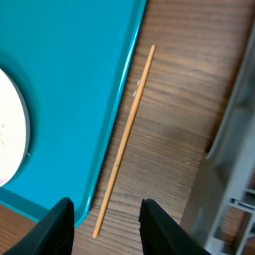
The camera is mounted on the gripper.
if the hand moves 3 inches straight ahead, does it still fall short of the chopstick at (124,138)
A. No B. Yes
B
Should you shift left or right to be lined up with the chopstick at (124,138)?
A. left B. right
B
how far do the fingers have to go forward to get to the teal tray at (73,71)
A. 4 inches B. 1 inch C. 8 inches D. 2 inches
C
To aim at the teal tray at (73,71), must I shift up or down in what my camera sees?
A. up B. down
A
